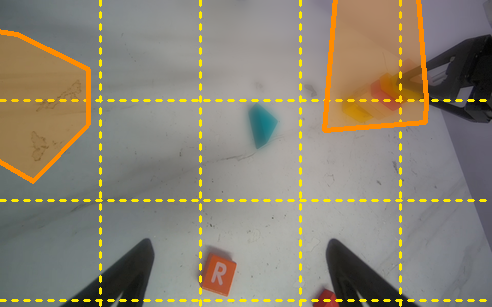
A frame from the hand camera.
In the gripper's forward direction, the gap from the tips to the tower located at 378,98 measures 26.1 cm.
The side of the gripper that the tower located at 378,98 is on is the right.
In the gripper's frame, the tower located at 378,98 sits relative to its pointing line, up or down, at 2.7 cm up.
